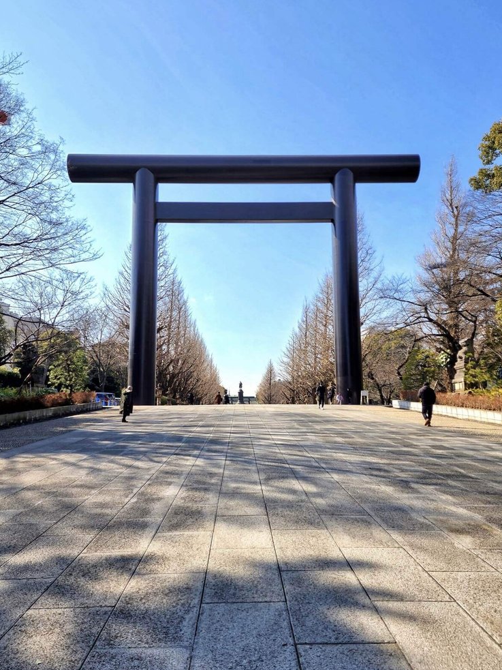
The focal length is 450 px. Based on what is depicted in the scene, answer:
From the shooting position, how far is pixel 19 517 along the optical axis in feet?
12.5

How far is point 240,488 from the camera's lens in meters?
4.71

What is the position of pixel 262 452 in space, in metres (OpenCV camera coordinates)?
(0.17, 1.78, 6.86)

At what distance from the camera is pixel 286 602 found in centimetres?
231

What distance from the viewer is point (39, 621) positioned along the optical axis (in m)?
2.17

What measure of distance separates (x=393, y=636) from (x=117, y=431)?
8.72 m

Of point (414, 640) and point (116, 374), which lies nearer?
point (414, 640)

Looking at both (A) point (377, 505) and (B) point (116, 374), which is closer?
(A) point (377, 505)

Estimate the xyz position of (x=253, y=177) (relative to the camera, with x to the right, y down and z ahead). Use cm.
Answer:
(9, -715, 2078)

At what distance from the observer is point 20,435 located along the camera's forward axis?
9318mm

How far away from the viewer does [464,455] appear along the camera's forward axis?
6.75m

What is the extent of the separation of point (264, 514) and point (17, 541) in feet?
6.21

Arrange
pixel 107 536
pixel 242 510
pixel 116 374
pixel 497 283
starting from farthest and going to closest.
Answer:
1. pixel 116 374
2. pixel 497 283
3. pixel 242 510
4. pixel 107 536

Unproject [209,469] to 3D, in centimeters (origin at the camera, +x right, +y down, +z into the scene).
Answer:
(-52, 167, 564)

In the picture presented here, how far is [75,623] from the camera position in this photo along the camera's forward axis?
7.00 feet

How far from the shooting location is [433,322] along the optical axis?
744 inches

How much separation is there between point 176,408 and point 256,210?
9.75 metres

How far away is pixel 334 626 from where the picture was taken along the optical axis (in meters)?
2.08

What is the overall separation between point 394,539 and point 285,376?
4200 centimetres

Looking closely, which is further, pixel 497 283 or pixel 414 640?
pixel 497 283

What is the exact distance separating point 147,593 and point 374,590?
48.1 inches

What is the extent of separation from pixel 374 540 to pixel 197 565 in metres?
1.27

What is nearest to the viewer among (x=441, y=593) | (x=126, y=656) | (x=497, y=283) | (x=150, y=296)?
(x=126, y=656)
